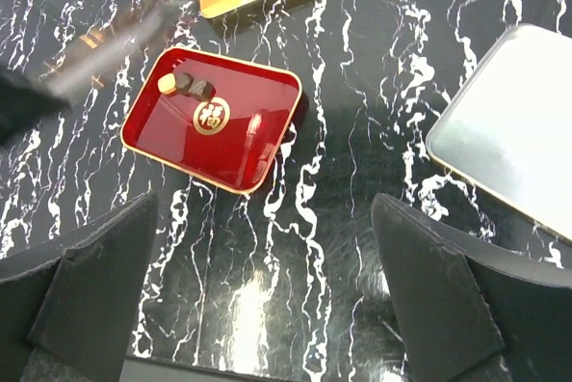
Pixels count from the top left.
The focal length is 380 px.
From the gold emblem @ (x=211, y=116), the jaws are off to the right as seen in the photo.
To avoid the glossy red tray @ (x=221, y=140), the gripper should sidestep right.
